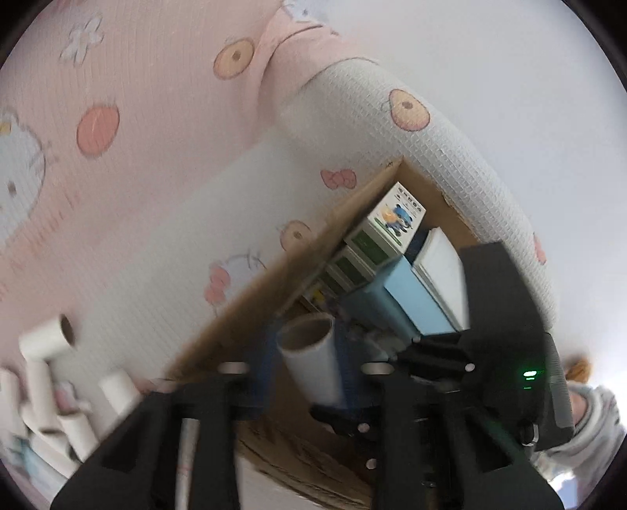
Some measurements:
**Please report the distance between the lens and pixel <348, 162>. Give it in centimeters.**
30.5

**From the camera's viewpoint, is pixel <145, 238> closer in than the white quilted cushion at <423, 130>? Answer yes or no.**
No.

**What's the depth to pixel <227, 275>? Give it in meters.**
0.317

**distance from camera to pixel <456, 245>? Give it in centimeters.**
25.5

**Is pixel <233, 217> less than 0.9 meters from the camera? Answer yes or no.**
Yes.

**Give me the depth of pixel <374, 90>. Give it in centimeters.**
22.4

